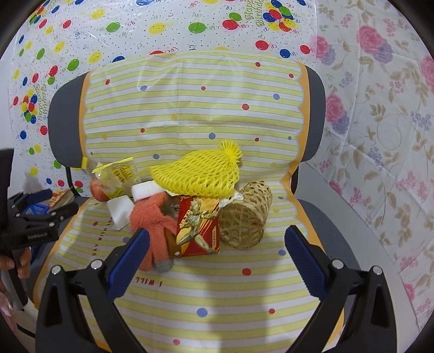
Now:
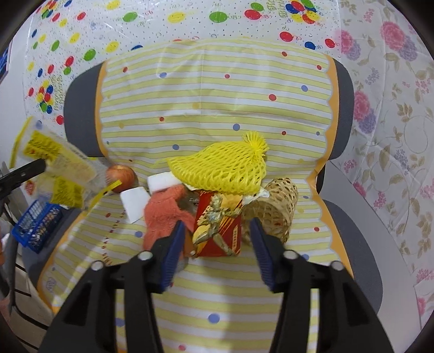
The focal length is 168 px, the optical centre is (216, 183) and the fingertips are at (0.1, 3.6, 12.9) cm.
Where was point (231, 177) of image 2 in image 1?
[207, 183]
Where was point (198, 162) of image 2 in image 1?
[178, 170]
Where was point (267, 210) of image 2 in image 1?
[243, 211]
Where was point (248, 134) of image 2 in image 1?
[223, 142]
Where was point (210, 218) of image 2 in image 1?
[191, 221]
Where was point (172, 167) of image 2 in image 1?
[154, 175]
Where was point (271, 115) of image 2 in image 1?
[244, 123]
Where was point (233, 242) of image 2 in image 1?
[213, 241]
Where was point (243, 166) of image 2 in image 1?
[219, 172]
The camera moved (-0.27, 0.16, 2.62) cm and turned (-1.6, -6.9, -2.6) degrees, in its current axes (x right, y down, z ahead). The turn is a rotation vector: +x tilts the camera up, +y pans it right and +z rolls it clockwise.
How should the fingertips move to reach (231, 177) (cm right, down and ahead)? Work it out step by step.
Match in image 1: (207, 183)
Lens distortion: small
Without the rotation = (207, 183) rotated by (1.6, 6.9, 2.6) degrees = (227, 178)
Disparity in x = 227 - 231 = -4 px, too small to triangulate
Estimated depth ~ 21.8 cm
Right of the camera = (x - centre x) * depth / focal length = (231 - 216) * 21.8 / 168 = 1.9 cm
Down from the camera = (y - centre y) * depth / focal length = (177 - 183) * 21.8 / 168 = -0.8 cm
Offset = (right, down, depth) - fingertips = (1.9, -0.8, 21.8) - (0.1, 3.6, 12.9) = (1.8, -4.4, 8.9) cm
Would the fingertips close on that exact spot? no
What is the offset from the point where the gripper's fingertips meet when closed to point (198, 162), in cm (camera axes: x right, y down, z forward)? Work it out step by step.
Match in image 1: (178, 170)
Lens distortion: small
Without the rotation = (178, 170) rotated by (1.6, 6.9, 2.6) degrees = (199, 164)
Disparity in y = 164 - 162 = 2 px, too small to triangulate
Estimated depth ~ 26.2 cm
Right of the camera = (x - centre x) * depth / focal length = (198 - 216) * 26.2 / 168 = -2.8 cm
Down from the camera = (y - centre y) * depth / focal length = (162 - 183) * 26.2 / 168 = -3.3 cm
Offset = (right, down, depth) - fingertips = (-2.8, -3.3, 26.2) - (0.1, 3.6, 12.9) = (-2.9, -6.9, 13.3) cm
Would the fingertips close on that exact spot? no
